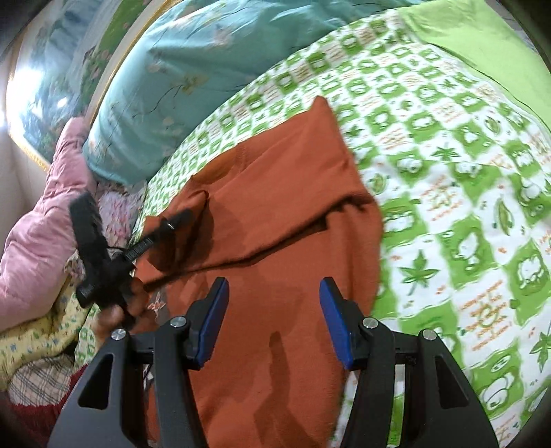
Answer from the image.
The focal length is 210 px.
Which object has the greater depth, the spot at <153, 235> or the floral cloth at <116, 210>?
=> floral cloth at <116, 210>
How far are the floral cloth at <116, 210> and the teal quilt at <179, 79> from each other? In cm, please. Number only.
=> 50.6
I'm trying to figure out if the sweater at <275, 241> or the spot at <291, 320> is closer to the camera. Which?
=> spot at <291, 320>
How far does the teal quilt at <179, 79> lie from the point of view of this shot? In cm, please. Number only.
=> 38.6
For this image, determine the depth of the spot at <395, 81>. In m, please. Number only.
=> 0.216
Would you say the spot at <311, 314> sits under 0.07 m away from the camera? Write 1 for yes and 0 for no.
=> 0
